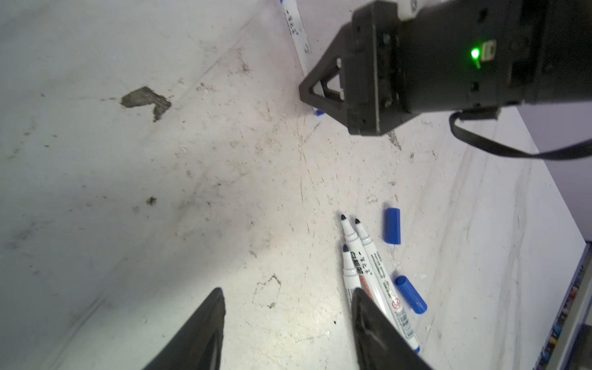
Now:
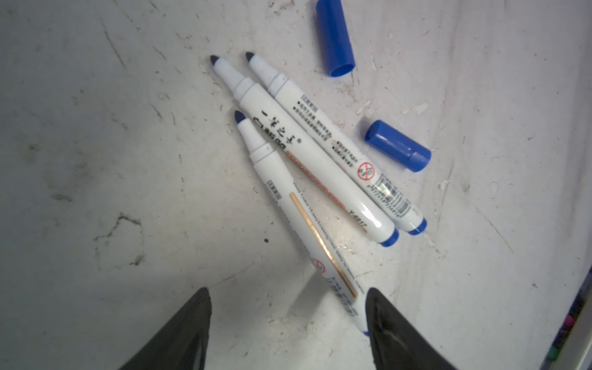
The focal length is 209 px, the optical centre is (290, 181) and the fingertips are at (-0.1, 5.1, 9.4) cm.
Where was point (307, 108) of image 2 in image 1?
[377, 258]
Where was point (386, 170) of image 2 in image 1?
[401, 305]
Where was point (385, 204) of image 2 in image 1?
[401, 327]
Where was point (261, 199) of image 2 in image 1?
[338, 295]
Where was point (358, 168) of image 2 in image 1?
[393, 300]
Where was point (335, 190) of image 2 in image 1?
[380, 308]
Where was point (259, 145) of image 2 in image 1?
[352, 268]
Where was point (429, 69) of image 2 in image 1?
[429, 256]
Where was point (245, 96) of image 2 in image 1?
[353, 241]
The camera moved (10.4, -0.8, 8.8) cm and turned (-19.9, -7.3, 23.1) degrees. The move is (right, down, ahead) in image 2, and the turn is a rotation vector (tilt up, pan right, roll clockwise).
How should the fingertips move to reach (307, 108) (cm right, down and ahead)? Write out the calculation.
Same point in image 1: (377, 258)
Lens distortion: small
With the camera's turn undone = (377, 258) rotated by (19.9, 7.3, -23.1) degrees = (416, 140)
Disparity in x = 416 - 307 = 109 px
Pixels from centre = 416 - 290 = 126 px
Depth = (focal length * move right - pixels from centre * move ahead) / disparity = (209 * 10.4 - 126 * 8.8) / 109 = (2173.6 - 1108.8) / 109 = 1064.8 / 109 = 9.8 cm
Right of the camera ≈ 0.8 cm
Down from the camera ≈ -3.2 cm
From the fingertips = (right, down, depth) - fingertips = (0.8, -3.2, 9.8) - (-0.1, 5.1, 9.4) = (0.9, -8.3, 0.4) cm
Would closing now pinch that exact spot? no
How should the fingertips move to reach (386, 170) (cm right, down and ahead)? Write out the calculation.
Same point in image 1: (401, 305)
Lens distortion: small
With the camera's turn undone = (401, 305) rotated by (19.9, 7.3, -23.1) degrees = (450, 174)
Disparity in x = 450 - 386 = 64 px
Pixels from centre = 450 - 290 = 160 px
Depth = (focal length * move right - pixels from centre * move ahead) / disparity = (209 * 10.4 - 160 * 8.8) / 64 = (2173.6 - 1408) / 64 = 765.6 / 64 = 12.0 cm
Right of the camera = (x - centre x) * depth / focal length = (386 - 290) * 12.0 / 209 = 5.5 cm
Down from the camera = (y - centre y) * depth / focal length = (170 - 181) * 12.0 / 209 = -0.6 cm
From the fingertips = (right, down, depth) - fingertips = (5.5, -0.6, 12.0) - (-0.1, 5.1, 9.4) = (5.6, -5.7, 2.6) cm
Would closing now pinch that exact spot? no
